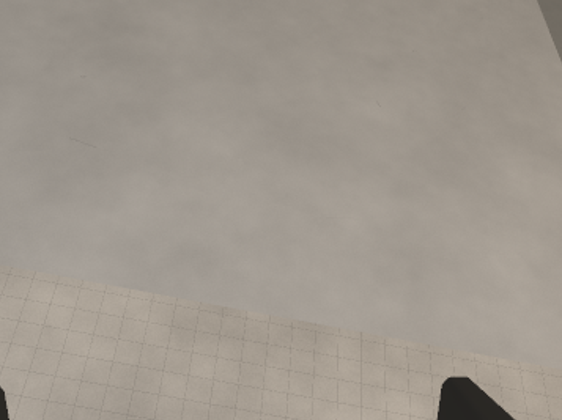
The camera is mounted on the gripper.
- how much do we shift the wrist sideways to center the fingers on point (68,25)
[A] right 3.7 inches [B] left 3.7 inches
- B
- From the fingertips, how far forward (along the gripper axis) is point (68,25)?
[A] 6.9 inches [B] 22.9 inches [C] 12.6 inches [D] 41.8 inches
- C
- In the camera's picture, would you move the gripper up or down to point at point (68,25)?
[A] down [B] up
- B
